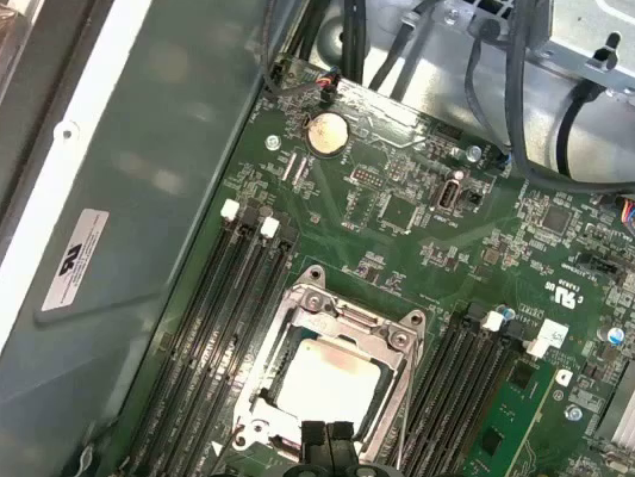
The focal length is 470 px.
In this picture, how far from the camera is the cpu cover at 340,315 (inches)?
9.1 inches.
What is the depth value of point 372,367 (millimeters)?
230 millimeters.
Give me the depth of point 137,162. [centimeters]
14.1 centimeters.
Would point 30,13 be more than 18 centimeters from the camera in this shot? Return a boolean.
True
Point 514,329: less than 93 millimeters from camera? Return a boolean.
False
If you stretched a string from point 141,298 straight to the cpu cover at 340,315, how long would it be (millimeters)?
94 millimeters.
